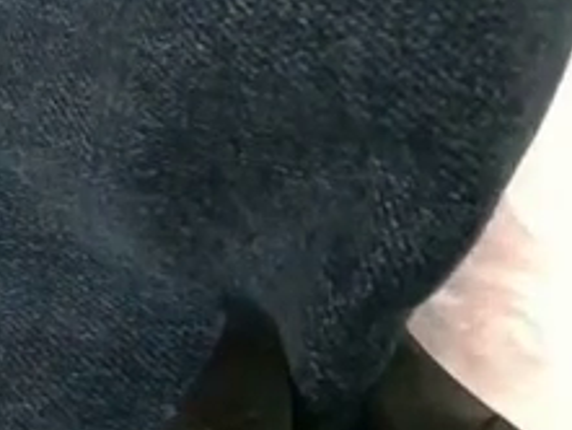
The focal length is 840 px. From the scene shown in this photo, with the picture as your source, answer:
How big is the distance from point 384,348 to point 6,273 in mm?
62

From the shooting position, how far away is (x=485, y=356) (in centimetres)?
12.1

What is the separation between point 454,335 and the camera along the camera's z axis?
0.121 m

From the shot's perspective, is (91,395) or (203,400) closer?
(203,400)

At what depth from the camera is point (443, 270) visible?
99 mm

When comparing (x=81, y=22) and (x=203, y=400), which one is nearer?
(x=203, y=400)

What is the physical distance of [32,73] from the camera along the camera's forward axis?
0.118 meters

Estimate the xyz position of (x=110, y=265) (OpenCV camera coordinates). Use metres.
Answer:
(-0.025, 0.007, 0.119)

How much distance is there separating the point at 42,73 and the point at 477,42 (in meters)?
0.060

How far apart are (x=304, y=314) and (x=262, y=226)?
0.016 metres

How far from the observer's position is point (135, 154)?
0.373 ft

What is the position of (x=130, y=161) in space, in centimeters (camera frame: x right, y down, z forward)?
(-2.2, -0.7, 11.4)

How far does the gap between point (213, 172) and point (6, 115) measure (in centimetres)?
3.4

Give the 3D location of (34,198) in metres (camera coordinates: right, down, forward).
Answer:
(-0.037, -0.002, 0.120)

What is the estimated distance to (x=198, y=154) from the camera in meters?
0.111

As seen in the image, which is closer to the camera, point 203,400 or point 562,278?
point 203,400

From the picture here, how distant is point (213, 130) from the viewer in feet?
0.358

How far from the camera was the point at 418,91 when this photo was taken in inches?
3.93

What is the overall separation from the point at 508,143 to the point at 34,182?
65mm

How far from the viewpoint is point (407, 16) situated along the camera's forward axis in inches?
3.92
